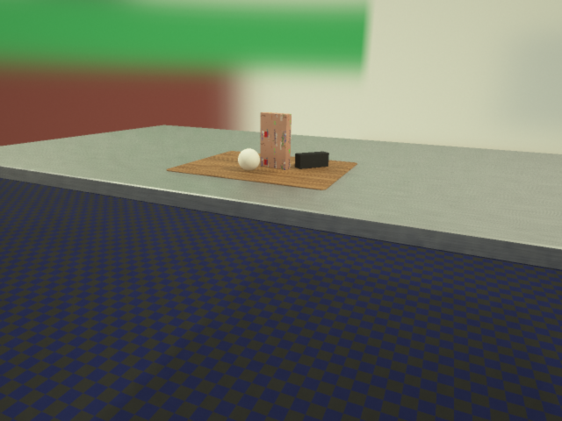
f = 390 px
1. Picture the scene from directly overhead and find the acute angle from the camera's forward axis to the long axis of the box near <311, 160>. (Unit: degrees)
61 deg.
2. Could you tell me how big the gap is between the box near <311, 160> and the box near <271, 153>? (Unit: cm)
1.7 cm.
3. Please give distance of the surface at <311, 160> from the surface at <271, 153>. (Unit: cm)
8.2 cm.
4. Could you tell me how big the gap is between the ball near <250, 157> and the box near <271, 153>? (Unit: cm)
2.8 cm.
